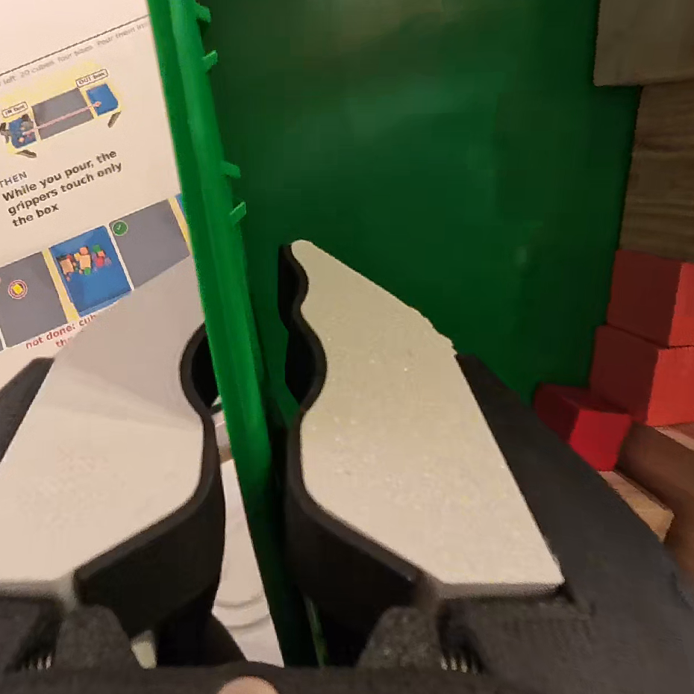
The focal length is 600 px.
Give me the depth of the surface at (19, 478). Give it in millimetres. Leave out the unit.
70
What is the depth value of the surface at (615, 636) (millimetres)? Leave out the unit.
66
How far is the surface at (657, 543) from where the picture was taken (millimetres)? Leave out the unit.
75
In this image, which is closer: the surface at (467, 254) or the surface at (168, 674)?
surface at (168, 674)
